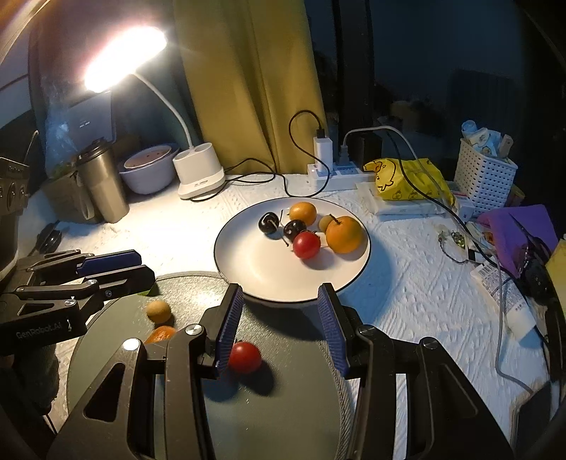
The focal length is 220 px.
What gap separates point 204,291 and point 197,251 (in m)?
0.07

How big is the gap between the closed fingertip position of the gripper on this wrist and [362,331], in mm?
62

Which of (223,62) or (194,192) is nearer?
(223,62)

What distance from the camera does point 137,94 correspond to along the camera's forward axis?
0.38 m

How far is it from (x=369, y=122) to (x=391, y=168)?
0.16 meters

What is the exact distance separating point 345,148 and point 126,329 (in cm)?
44.2

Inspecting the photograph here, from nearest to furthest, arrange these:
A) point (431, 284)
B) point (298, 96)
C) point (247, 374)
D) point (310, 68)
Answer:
point (247, 374) → point (431, 284) → point (310, 68) → point (298, 96)

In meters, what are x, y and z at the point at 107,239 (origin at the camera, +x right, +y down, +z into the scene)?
(-0.326, 0.014, 0.319)

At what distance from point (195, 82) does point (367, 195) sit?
1.245ft

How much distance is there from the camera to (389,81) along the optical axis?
33.1 cm

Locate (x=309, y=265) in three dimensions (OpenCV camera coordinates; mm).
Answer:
(33, 38, 240)

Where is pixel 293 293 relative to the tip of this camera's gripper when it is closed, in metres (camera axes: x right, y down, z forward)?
(0.012, 0.025, 0.084)

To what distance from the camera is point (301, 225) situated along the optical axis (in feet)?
0.85

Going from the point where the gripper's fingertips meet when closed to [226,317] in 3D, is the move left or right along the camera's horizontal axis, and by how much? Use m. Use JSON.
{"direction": "left", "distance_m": 0.025}

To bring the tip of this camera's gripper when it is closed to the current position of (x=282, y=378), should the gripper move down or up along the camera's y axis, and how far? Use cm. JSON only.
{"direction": "down", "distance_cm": 8.4}

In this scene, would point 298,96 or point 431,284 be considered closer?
point 431,284

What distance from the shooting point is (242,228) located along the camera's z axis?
28.6 cm

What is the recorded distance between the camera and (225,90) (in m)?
0.33

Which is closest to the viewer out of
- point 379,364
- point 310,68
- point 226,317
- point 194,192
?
point 379,364

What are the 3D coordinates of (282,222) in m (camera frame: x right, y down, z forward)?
(0.003, -0.012, 0.300)

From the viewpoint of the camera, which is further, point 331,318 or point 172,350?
point 331,318

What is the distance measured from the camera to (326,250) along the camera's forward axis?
0.835 feet

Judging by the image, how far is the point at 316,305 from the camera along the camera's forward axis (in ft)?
0.67

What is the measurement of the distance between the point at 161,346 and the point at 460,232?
36.5 centimetres

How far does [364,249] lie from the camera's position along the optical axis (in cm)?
22.9

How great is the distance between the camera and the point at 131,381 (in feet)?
0.15

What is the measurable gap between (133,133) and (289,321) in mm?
583
